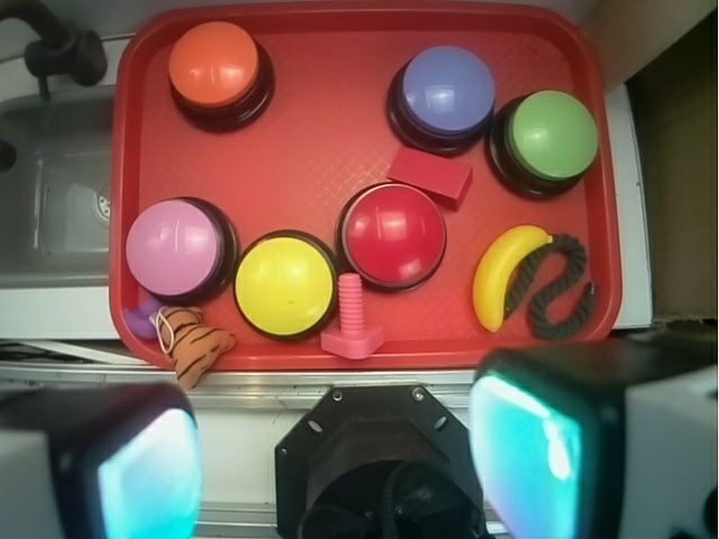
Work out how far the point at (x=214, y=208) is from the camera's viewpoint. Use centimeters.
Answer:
Around 28.5cm.
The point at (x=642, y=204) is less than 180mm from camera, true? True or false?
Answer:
false
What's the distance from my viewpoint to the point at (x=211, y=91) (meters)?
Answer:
0.266m from the camera.
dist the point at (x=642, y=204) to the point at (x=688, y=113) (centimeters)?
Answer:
Roughly 8.2cm.
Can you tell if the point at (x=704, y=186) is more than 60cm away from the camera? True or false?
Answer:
false
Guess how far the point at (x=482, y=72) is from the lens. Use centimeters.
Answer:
26.8cm or so.
